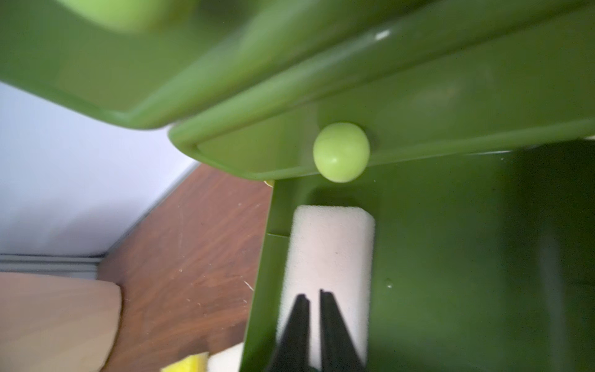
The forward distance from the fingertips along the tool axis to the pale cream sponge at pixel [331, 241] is 7.9 centimeters.
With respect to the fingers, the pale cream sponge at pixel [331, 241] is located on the right.
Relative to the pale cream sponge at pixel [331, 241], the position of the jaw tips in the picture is lower.
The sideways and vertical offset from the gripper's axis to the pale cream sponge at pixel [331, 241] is 2.2 centimeters right and 3.3 centimeters down.
